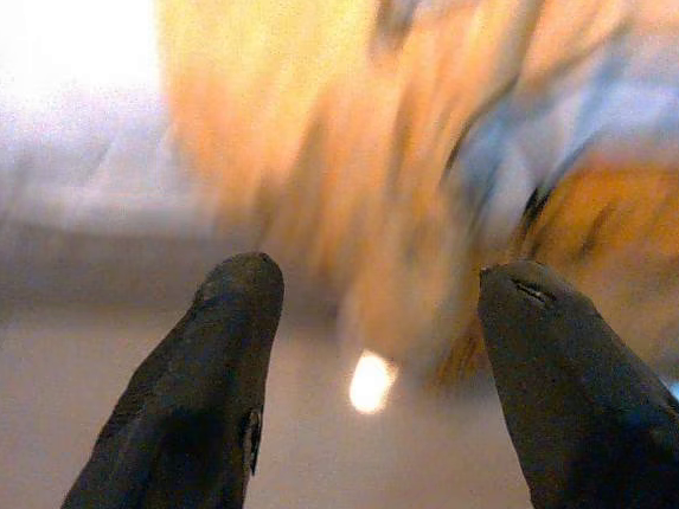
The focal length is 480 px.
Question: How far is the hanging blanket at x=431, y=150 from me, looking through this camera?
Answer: 322 mm

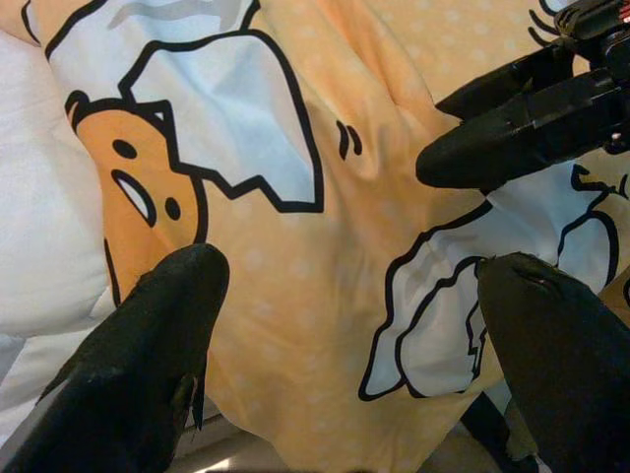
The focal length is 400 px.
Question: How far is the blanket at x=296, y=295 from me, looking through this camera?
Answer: 225 mm

